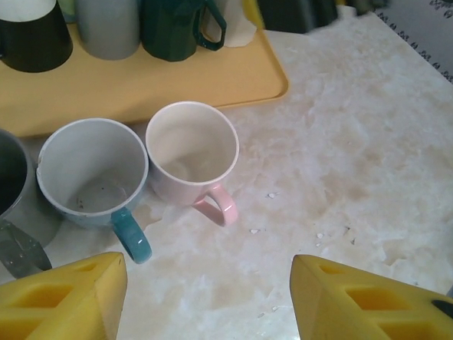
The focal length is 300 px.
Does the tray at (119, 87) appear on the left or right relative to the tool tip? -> It's left for the tray at (119, 87).
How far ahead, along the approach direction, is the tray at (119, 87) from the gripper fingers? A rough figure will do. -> I'd say 32 cm.
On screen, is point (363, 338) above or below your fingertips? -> Point (363, 338) appears below the fingertips in the photo.
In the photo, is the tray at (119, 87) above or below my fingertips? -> The tray at (119, 87) appears above the fingertips in the photo.
